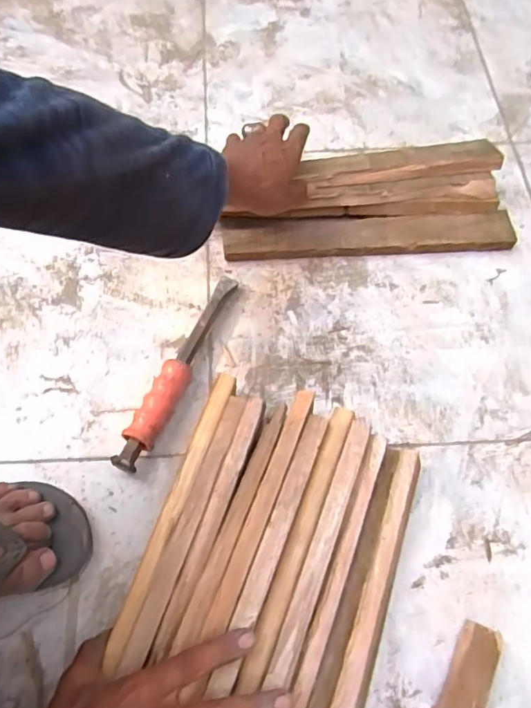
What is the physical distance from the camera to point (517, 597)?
477 millimetres

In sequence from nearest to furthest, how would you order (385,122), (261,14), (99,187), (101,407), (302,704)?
(99,187) < (302,704) < (101,407) < (385,122) < (261,14)

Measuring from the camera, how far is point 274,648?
39.2 cm

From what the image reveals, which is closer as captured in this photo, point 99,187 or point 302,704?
point 99,187

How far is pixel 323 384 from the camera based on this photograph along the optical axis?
565 millimetres

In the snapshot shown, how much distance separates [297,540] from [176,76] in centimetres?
67.5

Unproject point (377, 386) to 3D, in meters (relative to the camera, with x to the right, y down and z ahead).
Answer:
(0.115, 0.034, 0.566)

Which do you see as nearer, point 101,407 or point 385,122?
point 101,407

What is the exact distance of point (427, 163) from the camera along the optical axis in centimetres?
63.3

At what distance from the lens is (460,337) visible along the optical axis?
1.957 ft

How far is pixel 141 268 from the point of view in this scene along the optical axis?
24.48 inches

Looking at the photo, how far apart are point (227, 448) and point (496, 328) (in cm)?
33.2

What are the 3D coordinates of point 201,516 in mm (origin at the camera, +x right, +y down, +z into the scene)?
(-54, 136, 444)

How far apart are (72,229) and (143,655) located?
12.51 inches

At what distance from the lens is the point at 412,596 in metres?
0.47

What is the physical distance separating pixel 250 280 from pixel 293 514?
0.943 feet

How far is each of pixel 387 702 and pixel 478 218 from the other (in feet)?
1.66

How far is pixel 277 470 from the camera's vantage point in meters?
0.45

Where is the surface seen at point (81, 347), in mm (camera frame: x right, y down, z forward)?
(-201, -7, 580)

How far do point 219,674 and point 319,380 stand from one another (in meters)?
0.29

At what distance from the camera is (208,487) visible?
0.45m

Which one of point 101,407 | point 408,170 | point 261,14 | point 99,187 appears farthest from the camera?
point 261,14

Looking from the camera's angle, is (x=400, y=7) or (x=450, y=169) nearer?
(x=450, y=169)
